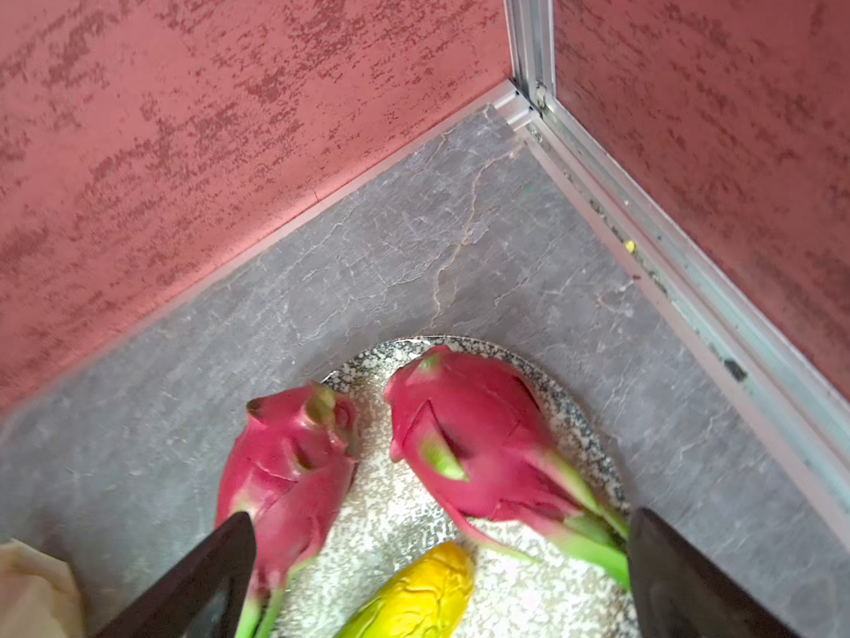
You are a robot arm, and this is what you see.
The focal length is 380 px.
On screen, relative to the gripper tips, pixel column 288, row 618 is lower.
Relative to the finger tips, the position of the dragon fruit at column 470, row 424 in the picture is higher.
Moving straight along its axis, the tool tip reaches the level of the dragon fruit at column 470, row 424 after 0.104 m.
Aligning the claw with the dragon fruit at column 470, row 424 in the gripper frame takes 0.018 m to the right and 0.056 m down.
